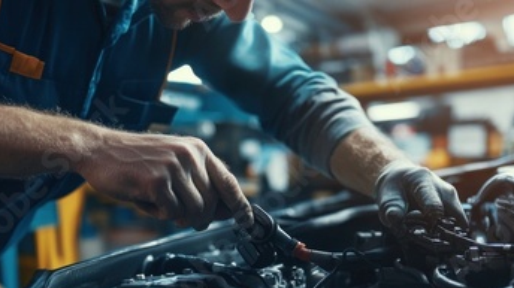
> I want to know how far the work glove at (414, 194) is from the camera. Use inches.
51.8 in.
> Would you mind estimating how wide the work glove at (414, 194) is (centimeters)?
10.4 cm.
